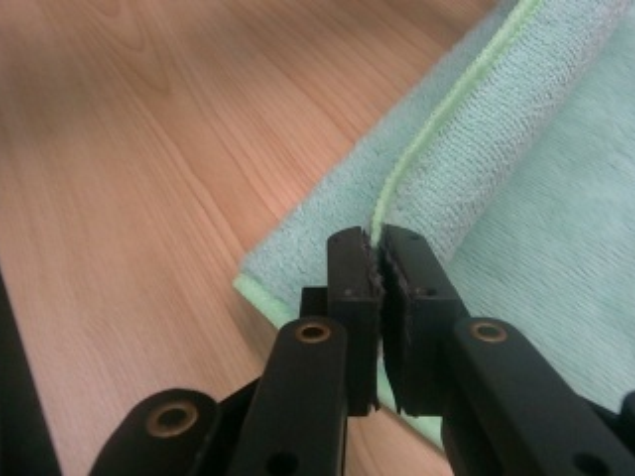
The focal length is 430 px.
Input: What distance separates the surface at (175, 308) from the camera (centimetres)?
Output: 16.8 cm.
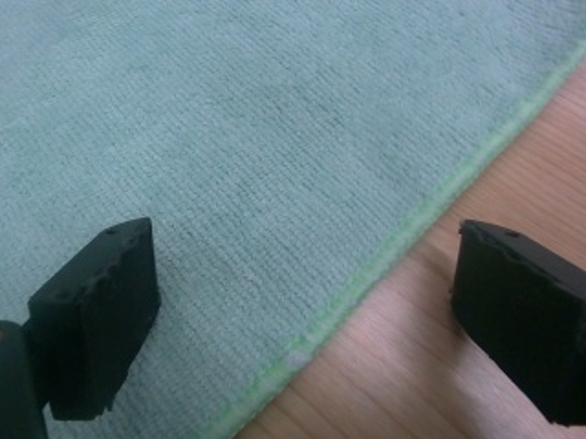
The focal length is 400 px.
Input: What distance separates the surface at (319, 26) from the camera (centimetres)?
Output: 12.9 cm.
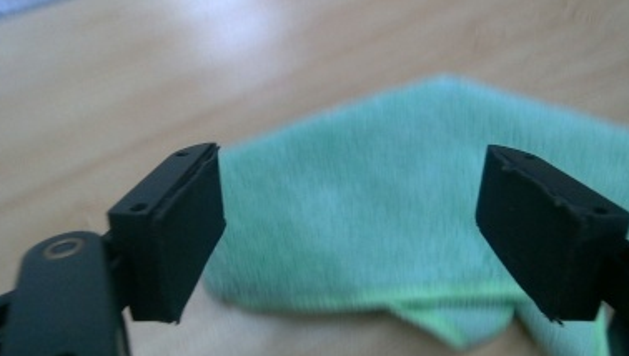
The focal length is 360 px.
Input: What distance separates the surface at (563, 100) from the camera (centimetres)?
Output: 23.9 cm.
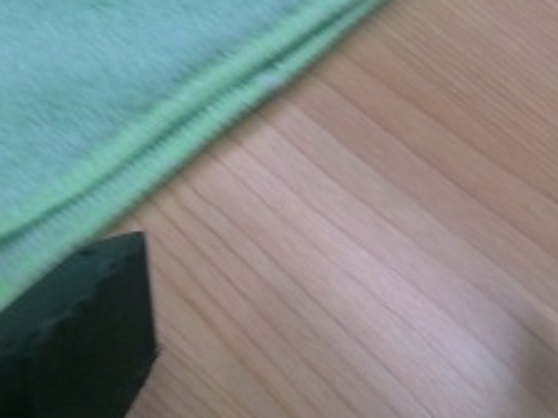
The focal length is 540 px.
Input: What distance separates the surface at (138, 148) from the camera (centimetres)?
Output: 13.9 cm.
